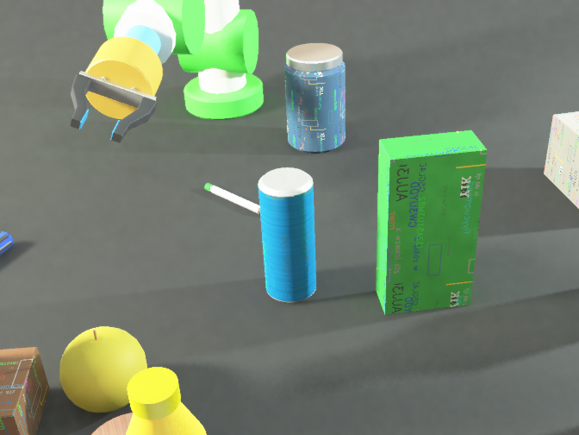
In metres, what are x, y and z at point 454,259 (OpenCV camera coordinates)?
(0.159, 0.040, 0.710)

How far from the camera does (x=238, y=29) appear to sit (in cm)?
108.9

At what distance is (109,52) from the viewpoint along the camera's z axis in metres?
0.80

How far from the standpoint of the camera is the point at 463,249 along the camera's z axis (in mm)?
705

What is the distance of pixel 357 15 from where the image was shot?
1571mm

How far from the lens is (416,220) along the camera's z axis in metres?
0.68

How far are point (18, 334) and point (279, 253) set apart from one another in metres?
0.28

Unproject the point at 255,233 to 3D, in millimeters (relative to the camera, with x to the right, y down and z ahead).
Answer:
(-40, 19, 872)

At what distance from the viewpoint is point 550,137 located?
928 millimetres

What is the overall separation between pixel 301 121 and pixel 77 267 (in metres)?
0.37

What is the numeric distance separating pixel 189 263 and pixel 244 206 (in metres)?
0.13

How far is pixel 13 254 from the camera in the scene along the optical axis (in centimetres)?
85.7

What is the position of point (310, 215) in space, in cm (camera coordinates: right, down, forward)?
(2.0, -0.2, 71.2)

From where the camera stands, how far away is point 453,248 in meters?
0.70

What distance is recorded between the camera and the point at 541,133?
1059 mm

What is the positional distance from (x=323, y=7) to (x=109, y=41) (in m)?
0.89

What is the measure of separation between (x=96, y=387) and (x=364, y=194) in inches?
17.83
